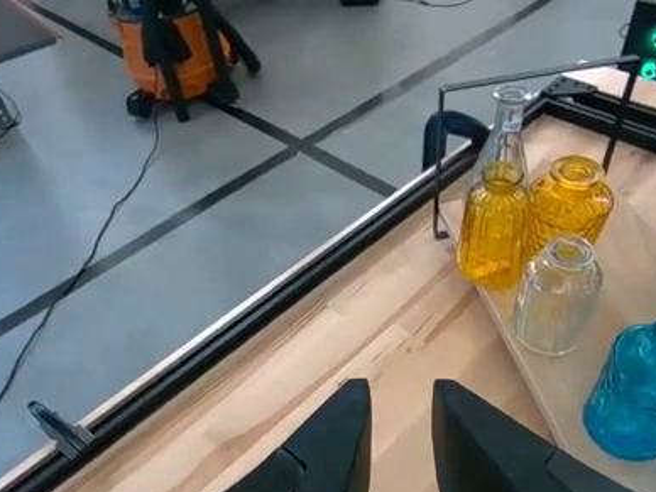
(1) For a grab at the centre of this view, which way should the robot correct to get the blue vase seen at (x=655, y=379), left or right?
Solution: right
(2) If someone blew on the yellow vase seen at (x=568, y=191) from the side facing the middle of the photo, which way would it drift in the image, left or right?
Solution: right
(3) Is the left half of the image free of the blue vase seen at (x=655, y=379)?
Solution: yes
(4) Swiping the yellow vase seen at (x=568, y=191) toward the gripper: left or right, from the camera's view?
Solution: left
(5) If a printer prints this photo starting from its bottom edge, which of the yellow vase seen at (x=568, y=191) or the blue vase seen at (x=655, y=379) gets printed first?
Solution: the blue vase
